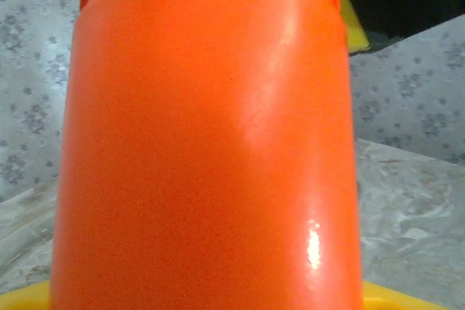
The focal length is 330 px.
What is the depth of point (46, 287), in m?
0.07
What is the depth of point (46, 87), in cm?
52.2
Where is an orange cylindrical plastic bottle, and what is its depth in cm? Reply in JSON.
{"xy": [207, 245], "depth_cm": 4.6}
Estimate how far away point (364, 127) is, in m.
0.70
